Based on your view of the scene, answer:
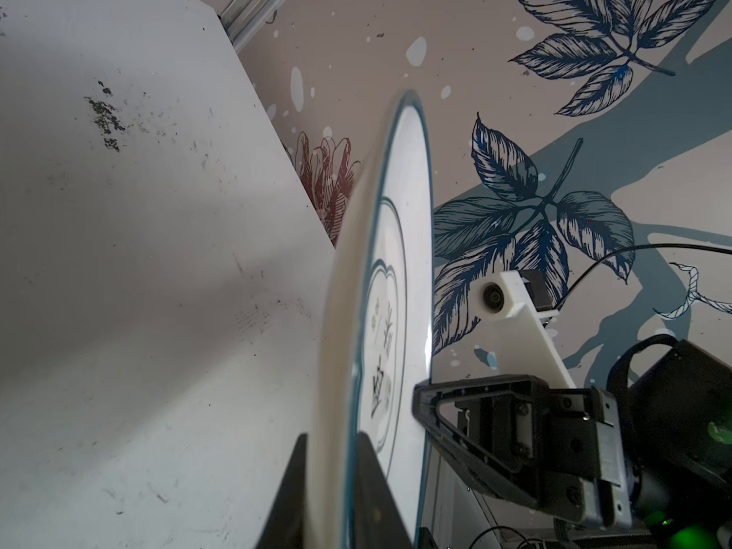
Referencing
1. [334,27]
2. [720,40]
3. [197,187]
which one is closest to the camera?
[197,187]

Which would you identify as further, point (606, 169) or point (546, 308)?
point (606, 169)

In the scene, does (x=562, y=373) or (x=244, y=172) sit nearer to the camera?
(x=562, y=373)

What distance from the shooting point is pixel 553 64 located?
433mm

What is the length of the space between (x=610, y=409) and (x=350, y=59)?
1.698 ft

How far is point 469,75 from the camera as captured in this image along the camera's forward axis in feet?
1.522

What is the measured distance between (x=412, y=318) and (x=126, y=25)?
403 millimetres

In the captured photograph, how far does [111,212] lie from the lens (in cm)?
22.9

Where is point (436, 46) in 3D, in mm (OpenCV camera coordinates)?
(96, -302, 466)

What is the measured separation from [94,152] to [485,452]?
336 mm

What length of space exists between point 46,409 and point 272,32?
0.588 metres

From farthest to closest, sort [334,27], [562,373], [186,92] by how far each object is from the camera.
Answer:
[334,27] → [186,92] → [562,373]

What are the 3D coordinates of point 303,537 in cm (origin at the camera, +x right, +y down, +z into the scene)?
(-1.2, 4.6, 6.3)

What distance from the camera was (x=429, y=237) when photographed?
0.694ft

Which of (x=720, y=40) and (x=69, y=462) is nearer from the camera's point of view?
(x=69, y=462)

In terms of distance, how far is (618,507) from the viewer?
184 millimetres

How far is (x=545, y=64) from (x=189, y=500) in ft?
1.852

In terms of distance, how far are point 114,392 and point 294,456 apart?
179 millimetres

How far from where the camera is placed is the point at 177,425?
8.66 inches

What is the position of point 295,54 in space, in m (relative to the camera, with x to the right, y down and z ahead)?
(-0.120, -0.347, 0.530)

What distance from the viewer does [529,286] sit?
25.4 cm

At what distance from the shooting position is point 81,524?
0.526ft

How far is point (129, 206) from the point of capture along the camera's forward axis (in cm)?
24.4
